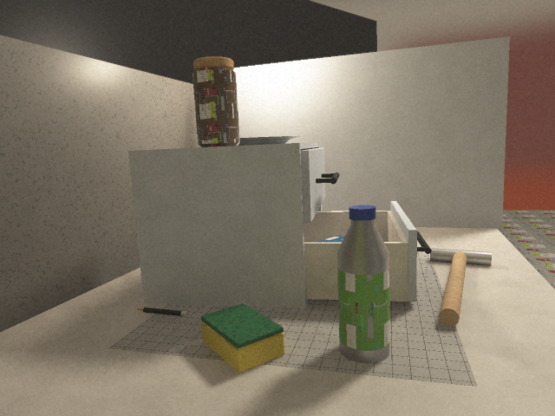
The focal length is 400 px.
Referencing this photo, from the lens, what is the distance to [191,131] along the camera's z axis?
128.4 cm

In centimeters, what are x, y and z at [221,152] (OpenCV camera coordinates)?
(-8.4, -8.2, 59.5)

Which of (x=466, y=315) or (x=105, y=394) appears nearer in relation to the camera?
(x=105, y=394)

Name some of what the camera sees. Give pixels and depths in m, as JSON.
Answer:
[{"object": "pen", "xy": [164, 311], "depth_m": 0.607}, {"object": "hammer", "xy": [456, 278], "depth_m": 0.630}, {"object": "sponge", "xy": [243, 336], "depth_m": 0.450}, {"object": "plate", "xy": [265, 140], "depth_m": 0.730}]

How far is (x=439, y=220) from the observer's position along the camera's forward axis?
3.660 feet

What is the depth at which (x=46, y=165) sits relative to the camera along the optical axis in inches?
30.79

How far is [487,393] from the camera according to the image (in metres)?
0.384

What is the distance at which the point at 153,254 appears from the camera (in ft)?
2.111

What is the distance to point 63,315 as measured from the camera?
24.64 inches

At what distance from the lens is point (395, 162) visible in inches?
44.46

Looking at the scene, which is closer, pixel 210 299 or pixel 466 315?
pixel 466 315

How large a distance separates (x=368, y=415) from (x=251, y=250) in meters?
0.303

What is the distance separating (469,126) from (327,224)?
50.3cm

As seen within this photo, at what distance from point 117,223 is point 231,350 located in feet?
2.079

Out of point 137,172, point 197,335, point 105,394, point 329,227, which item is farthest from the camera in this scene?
point 329,227

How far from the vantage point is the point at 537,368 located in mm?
421

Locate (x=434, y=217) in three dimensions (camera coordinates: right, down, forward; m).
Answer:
(0.444, 0.028, 1.118)

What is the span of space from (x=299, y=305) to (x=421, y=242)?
0.252 metres
